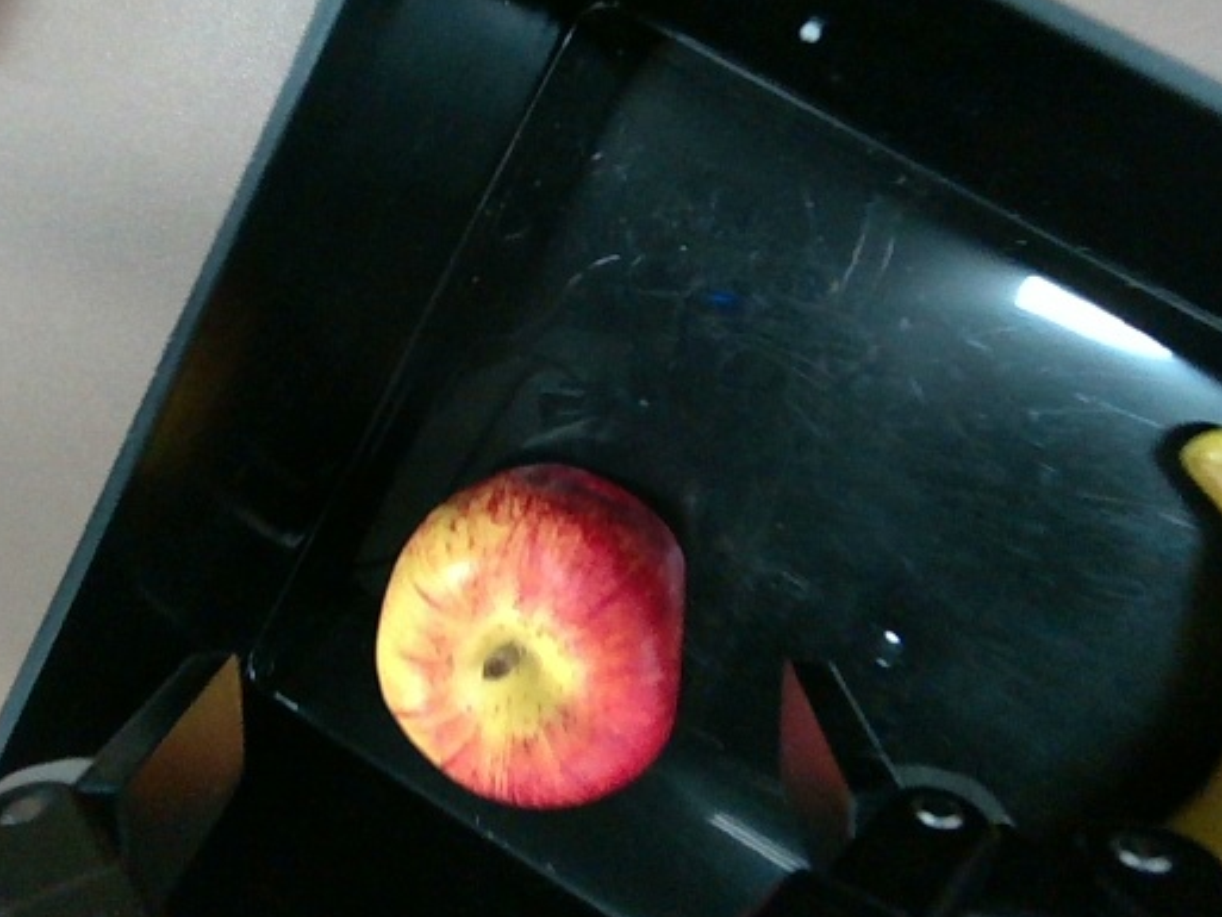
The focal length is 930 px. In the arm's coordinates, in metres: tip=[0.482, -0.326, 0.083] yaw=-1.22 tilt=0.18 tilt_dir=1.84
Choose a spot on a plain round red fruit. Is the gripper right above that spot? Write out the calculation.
Plain round red fruit: at (532, 606)
Spot straight below the gripper: (540, 670)
Offset right in the image: about -0.002 m
Offset up in the image: about 0.013 m
Image right, in the arm's axes = (cos(yaw), sin(yaw)) = (cos(-1.22), sin(-1.22)) = (0.344, -0.939)
Image up, in the arm's axes = (-sin(yaw), cos(yaw)) = (0.939, 0.344)
Move = offset right * image right + offset up * image up = -0.002 * (0.344, -0.939) + 0.013 * (0.939, 0.344) = (0.012, 0.006) m
New position = tip + move = (0.482, -0.326) + (0.012, 0.006) = (0.494, -0.320) m
Distance to move = sqrt(0.012^2 + 0.006^2) = 0.013 m
Lined up (within 0.02 m)? 0.013 < 0.02, so yes
